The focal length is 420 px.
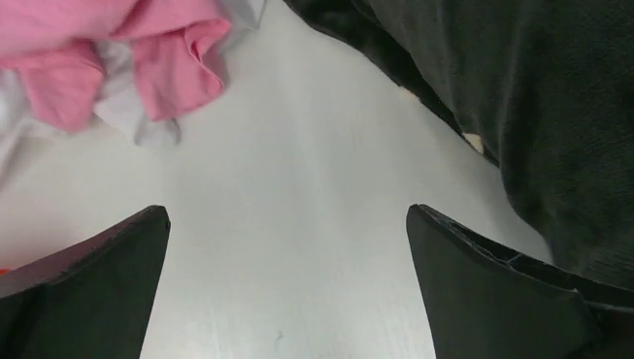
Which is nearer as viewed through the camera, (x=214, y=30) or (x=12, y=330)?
(x=12, y=330)

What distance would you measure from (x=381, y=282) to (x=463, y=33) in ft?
0.657

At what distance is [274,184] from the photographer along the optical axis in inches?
14.61

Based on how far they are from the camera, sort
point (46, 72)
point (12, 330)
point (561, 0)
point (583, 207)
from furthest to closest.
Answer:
1. point (46, 72)
2. point (583, 207)
3. point (561, 0)
4. point (12, 330)

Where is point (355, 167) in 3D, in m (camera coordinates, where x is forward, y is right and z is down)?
(0.367, 0.033, -0.011)

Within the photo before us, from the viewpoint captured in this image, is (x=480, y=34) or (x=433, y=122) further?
(x=433, y=122)

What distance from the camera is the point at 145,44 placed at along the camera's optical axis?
0.359 m

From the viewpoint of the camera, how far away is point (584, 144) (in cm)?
20.3

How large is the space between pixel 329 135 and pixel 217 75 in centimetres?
11.7

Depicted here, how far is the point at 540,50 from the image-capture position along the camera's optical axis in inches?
8.00

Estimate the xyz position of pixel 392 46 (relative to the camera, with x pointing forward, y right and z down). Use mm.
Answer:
(364, 65, -116)

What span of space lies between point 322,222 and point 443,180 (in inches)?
4.21

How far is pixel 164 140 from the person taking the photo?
0.377 meters

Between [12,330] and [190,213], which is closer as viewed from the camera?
[12,330]

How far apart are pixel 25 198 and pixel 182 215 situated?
162 millimetres

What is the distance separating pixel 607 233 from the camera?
0.704 feet

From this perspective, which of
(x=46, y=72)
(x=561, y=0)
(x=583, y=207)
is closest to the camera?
(x=561, y=0)

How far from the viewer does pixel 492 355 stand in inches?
3.60

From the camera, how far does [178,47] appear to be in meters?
0.366

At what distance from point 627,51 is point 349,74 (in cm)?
23.6

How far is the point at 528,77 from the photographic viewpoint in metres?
0.214

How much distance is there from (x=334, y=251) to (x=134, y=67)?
9.52 inches

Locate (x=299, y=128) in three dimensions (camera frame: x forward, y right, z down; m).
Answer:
(0.378, -0.016, -0.046)
